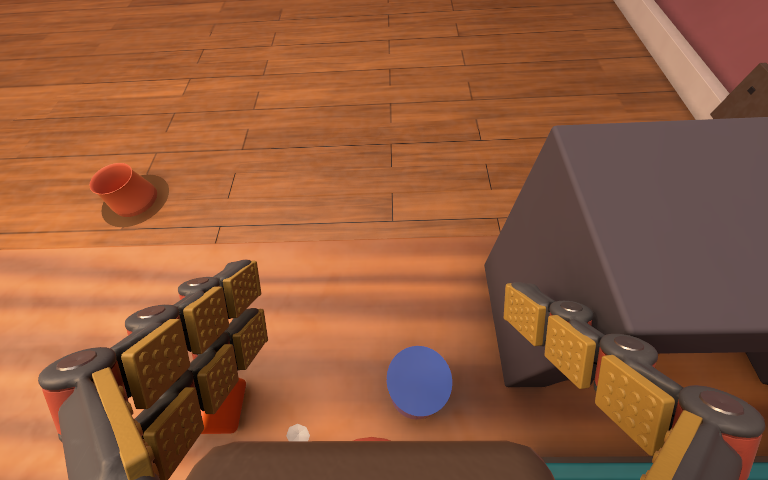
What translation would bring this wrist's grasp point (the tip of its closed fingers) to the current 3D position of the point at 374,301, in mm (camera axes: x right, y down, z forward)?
(-12, 23, 115)

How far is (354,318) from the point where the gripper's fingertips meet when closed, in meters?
0.12

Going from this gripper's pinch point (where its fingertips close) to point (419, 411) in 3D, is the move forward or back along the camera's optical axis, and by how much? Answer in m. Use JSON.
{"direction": "forward", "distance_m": 0.019}

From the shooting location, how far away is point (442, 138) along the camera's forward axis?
1.52 metres

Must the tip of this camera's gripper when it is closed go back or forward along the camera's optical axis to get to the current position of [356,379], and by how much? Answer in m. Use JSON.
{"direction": "forward", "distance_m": 0.085}

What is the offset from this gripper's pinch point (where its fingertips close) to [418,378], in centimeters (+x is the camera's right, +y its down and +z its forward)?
(1.6, 5.1, 2.7)

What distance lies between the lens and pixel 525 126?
153.4cm

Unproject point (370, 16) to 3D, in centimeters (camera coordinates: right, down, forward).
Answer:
(-8.4, -139.6, 207.5)

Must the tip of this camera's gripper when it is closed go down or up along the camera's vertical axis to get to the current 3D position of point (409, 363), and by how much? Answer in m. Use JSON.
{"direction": "down", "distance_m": 0.044}

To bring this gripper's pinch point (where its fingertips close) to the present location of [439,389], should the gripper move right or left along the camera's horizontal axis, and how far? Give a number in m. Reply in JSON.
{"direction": "right", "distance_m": 0.028}

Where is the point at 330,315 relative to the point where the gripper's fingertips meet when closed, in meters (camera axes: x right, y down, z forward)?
(-0.049, 0.034, 0.110)

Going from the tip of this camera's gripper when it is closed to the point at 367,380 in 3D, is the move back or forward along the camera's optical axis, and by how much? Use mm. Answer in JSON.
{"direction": "forward", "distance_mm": 84}

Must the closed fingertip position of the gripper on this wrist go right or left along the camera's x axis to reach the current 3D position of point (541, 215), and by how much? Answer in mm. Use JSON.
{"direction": "right", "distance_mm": 78}

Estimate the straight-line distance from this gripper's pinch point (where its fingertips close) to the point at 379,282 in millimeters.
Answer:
124

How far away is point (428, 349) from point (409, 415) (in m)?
0.04

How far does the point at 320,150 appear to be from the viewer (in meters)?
1.52

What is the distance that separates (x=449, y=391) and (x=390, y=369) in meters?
0.04

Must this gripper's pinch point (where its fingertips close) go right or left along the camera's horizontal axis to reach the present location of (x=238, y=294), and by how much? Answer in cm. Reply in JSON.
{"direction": "left", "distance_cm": 6.7}

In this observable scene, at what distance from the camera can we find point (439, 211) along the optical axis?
1.32 metres
